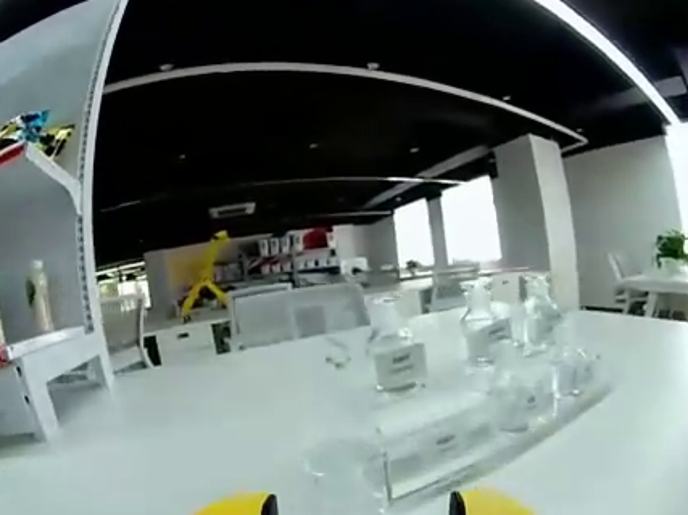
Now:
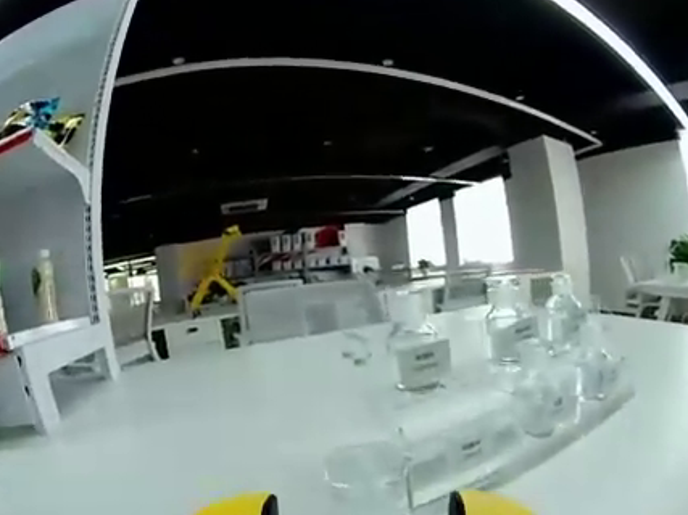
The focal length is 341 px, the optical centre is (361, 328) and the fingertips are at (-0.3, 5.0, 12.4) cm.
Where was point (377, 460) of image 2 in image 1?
[355, 454]
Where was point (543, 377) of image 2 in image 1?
[518, 377]
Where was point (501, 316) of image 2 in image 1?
[476, 318]
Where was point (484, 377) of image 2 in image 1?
[459, 377]
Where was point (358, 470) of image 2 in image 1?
[336, 463]
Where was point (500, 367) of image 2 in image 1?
[475, 368]
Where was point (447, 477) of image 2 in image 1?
[424, 471]
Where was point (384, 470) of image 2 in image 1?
[359, 461]
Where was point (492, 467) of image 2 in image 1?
[467, 461]
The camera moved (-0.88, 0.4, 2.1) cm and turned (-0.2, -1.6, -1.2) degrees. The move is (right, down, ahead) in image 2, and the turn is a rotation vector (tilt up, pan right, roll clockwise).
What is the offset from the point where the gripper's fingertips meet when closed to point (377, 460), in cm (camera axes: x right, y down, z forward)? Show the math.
In image 1: (355, 454)
Lens distortion: too large to triangulate
Estimated depth ≈ 14.8 cm
Right of the camera ≈ 0.7 cm
Down from the camera ≈ 6.1 cm
Offset = (right, down, depth) - fingertips = (0.7, 6.1, 14.8) - (-0.3, 5.0, 12.4) = (1.0, 1.1, 2.4) cm
Between the fingers? no
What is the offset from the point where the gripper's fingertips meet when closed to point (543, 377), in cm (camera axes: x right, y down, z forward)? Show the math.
In image 1: (518, 377)
Lens distortion: too large to triangulate
Estimated depth ≈ 28.3 cm
Right of the camera ≈ 17.0 cm
Down from the camera ≈ 4.5 cm
Offset = (right, down, depth) - fingertips = (17.0, 4.5, 28.3) - (-0.3, 5.0, 12.4) = (17.3, -0.5, 15.9) cm
Between the fingers? no
